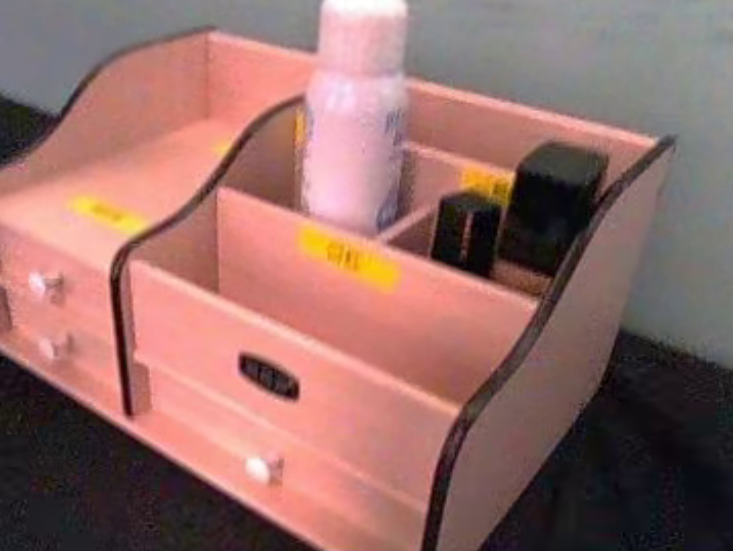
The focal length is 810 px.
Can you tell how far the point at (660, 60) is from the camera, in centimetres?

44.1

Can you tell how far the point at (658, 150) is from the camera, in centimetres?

35.6

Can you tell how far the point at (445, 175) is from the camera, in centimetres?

37.1

